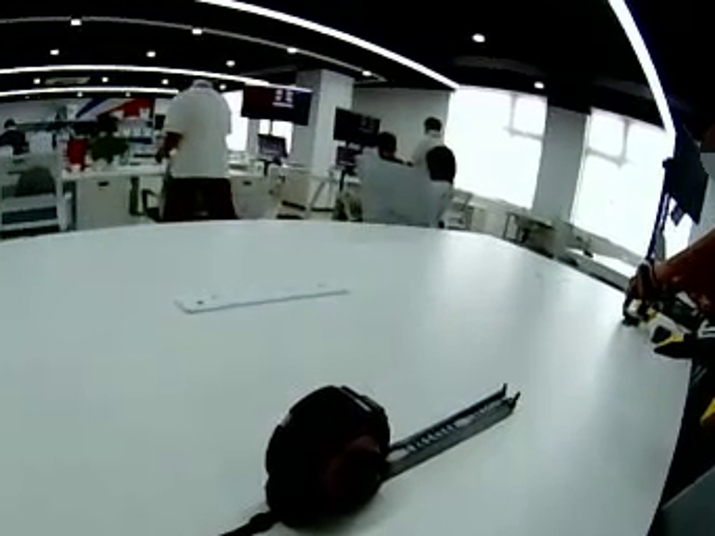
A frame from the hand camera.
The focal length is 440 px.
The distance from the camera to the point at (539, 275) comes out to one hundred twenty-four centimetres.
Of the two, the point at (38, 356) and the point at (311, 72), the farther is the point at (311, 72).
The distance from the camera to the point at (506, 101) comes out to six hundred one centimetres.
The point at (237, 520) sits twenty-five centimetres from the camera.
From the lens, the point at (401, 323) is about sixty-four centimetres away.
